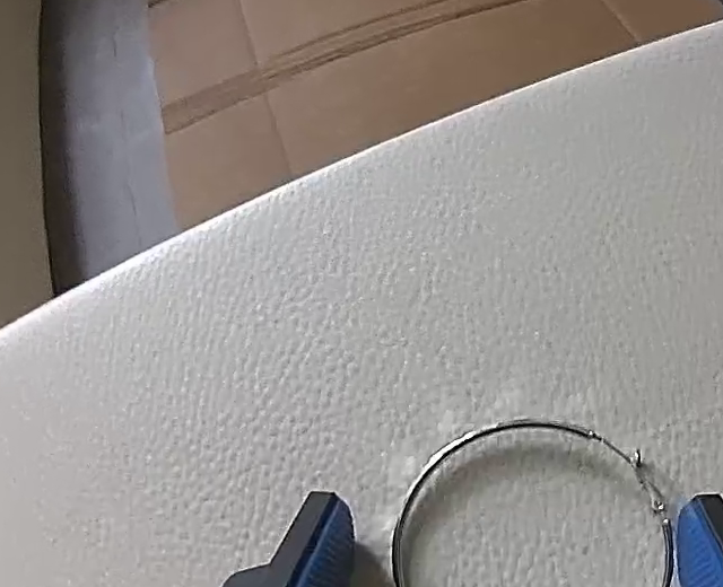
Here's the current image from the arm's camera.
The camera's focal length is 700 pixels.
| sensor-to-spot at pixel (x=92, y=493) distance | 13.7 cm. |
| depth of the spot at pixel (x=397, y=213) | 15.0 cm. |
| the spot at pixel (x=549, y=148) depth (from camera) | 15.0 cm. |
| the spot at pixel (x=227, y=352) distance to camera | 14.4 cm. |
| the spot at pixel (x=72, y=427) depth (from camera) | 14.4 cm. |
